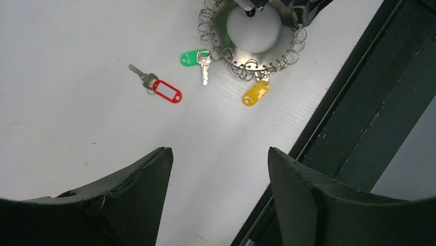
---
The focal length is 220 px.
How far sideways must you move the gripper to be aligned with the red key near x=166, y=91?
Left 3 inches.

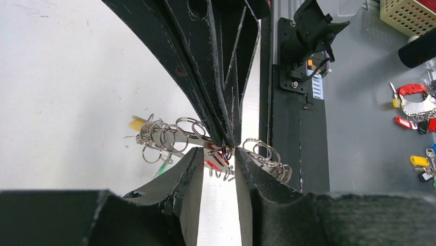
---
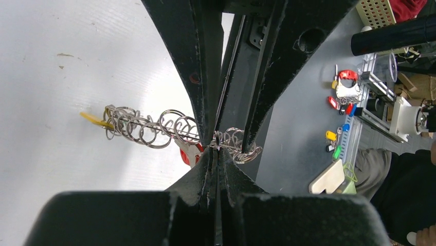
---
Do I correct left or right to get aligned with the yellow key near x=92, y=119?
Left.

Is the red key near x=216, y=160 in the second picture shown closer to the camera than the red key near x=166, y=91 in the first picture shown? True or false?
True.

